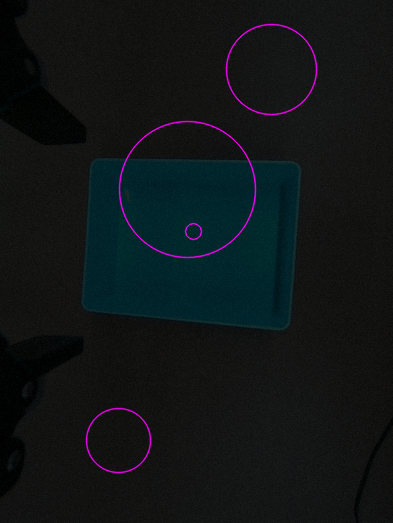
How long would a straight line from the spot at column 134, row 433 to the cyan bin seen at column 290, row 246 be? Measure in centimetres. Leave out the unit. 44.0
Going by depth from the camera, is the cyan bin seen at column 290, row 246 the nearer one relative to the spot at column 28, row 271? Yes.
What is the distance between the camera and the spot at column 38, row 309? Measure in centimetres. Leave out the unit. 63.2
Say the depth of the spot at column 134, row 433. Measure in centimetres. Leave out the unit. 59.8
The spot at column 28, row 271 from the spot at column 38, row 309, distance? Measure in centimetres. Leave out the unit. 7.7
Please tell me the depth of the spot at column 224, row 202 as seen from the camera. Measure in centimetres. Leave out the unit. 57.0
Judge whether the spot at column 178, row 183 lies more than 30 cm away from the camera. Yes.
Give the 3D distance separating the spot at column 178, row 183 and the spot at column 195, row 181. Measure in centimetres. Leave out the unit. 3.3
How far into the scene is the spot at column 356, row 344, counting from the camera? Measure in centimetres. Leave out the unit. 53.9
